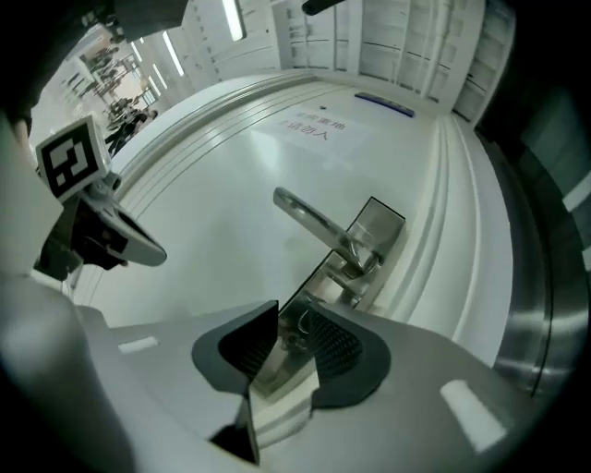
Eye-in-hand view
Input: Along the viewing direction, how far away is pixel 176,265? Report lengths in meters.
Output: It's 0.199 m away.
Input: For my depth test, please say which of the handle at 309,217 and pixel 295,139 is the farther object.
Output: Pixel 295,139, it's more distant.
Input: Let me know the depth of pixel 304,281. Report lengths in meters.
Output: Pixel 304,281 sits about 0.175 m away.
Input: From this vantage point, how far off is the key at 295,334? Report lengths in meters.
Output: It's 0.141 m away.
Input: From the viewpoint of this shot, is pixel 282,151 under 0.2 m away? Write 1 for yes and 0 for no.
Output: 0
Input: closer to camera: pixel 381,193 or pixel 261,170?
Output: That's pixel 381,193.
